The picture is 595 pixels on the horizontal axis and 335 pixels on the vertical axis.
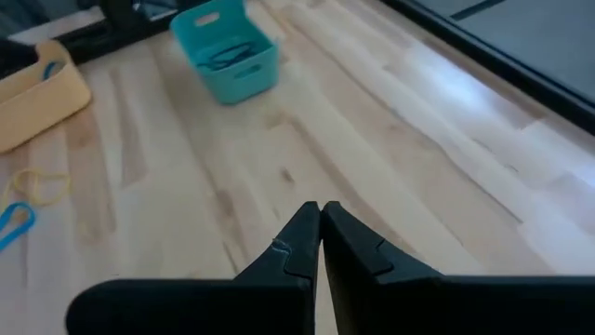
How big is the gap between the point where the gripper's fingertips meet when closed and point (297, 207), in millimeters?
179

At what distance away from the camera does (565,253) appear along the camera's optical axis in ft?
0.772

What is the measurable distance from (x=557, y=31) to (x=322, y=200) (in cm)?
203.5

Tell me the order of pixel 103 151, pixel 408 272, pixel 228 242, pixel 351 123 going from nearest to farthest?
pixel 408 272 → pixel 228 242 → pixel 351 123 → pixel 103 151

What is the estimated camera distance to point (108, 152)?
14.14 inches

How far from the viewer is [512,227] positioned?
0.826ft

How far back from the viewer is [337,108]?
0.354m

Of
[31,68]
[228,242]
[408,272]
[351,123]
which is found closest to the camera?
[408,272]

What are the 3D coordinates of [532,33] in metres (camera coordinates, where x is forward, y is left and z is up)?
(1.606, -1.279, 0.712)

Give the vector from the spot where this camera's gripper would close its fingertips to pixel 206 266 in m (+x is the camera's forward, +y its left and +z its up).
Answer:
(0.156, 0.088, -0.070)

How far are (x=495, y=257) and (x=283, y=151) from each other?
8.46 inches

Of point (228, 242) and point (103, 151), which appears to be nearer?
point (228, 242)

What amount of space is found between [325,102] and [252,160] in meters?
0.114

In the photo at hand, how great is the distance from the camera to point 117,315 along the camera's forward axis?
0.112 ft

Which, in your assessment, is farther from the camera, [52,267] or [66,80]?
[66,80]

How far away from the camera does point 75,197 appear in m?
0.326

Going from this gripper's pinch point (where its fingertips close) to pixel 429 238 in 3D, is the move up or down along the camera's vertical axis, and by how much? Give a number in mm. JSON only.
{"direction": "down", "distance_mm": 43}

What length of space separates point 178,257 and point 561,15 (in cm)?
231.3

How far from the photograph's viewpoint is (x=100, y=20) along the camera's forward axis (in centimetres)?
51.1

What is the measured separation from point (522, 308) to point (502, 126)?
1.115ft

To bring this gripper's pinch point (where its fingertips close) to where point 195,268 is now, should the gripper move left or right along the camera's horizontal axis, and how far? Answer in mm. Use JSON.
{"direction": "left", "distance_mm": 98}

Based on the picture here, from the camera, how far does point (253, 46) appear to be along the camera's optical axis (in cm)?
43.0

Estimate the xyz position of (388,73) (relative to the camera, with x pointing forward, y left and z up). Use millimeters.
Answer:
(379, -118, 117)

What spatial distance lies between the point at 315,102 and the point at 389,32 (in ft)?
0.557

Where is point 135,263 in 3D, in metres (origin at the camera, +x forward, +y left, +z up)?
(0.274, 0.146, -0.089)

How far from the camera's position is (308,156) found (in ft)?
1.048

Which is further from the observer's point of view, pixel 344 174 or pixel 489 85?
pixel 489 85
